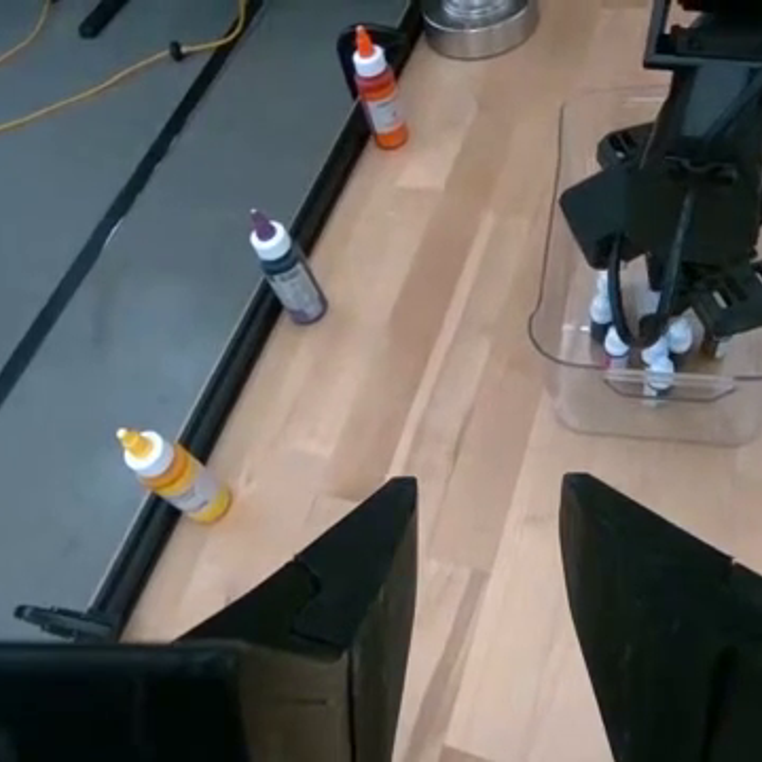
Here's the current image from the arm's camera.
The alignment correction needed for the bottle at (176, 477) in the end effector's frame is 18.3 centimetres to the left and 15.6 centimetres down.
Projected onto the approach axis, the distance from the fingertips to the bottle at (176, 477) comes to 31.0 centimetres.
